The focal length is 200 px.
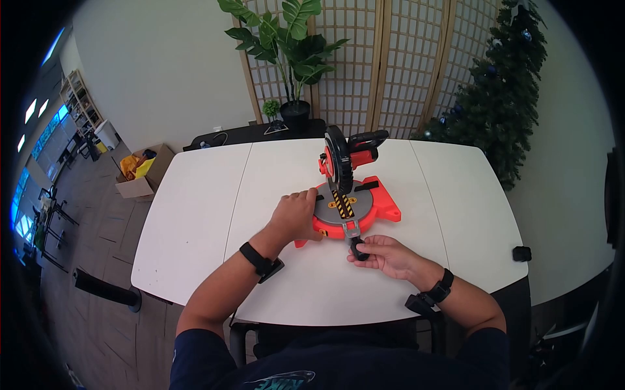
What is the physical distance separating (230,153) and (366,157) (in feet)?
1.738

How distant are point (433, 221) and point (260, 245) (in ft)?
1.525

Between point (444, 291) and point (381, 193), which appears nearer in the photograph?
point (444, 291)

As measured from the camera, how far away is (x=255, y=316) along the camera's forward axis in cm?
39.3

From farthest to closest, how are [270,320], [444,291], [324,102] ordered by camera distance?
1. [324,102]
2. [270,320]
3. [444,291]

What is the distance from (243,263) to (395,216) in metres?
0.343

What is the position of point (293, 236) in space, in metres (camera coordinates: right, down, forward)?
(-0.045, 0.076, 0.391)

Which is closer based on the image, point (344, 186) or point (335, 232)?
point (344, 186)

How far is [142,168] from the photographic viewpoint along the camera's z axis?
1.230m

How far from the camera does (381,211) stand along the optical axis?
0.454 metres

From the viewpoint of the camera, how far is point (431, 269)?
31.0cm

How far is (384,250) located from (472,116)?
0.853 metres

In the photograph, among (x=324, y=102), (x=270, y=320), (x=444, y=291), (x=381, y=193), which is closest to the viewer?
(x=444, y=291)

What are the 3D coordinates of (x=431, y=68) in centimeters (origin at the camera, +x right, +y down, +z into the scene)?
(73.4, -82.8, 91.5)

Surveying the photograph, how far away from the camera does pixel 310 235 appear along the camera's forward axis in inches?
16.34

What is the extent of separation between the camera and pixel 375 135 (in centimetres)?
33.0

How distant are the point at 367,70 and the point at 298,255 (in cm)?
108.8

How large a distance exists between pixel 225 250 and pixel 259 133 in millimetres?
874

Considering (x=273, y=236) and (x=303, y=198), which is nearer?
(x=273, y=236)

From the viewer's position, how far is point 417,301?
0.311 m

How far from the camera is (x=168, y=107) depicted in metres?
1.240

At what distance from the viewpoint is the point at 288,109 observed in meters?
1.101

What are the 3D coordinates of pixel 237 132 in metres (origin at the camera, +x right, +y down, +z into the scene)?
(-0.545, -0.452, 1.240)
